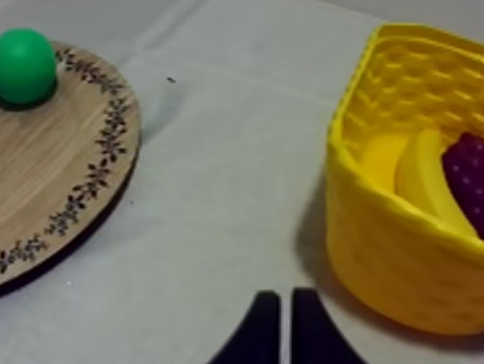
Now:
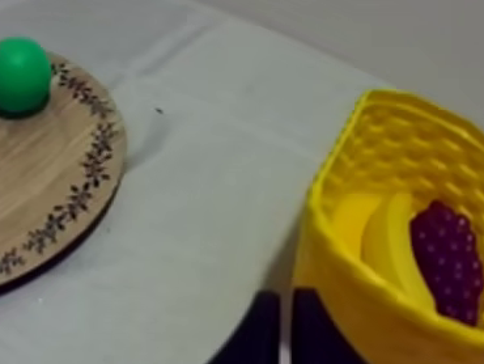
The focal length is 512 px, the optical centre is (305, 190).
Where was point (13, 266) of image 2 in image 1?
[37, 252]
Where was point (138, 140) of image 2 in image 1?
[152, 111]
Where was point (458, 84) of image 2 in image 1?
[472, 17]
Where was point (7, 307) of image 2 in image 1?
[35, 294]
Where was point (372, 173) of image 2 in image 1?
[396, 112]
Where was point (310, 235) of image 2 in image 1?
[336, 172]
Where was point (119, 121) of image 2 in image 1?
[131, 95]
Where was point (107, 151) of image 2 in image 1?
[122, 125]
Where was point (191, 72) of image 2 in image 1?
[199, 39]
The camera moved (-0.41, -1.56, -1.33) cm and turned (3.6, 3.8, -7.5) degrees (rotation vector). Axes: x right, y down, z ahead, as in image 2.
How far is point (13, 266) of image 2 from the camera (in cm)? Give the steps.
In image 1: (37, 252)
Lens distortion: too large to triangulate
Estimated depth ≈ 27.8 cm
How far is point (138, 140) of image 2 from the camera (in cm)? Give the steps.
In image 1: (152, 111)
Lens distortion: too large to triangulate
Estimated depth ≈ 41.4 cm
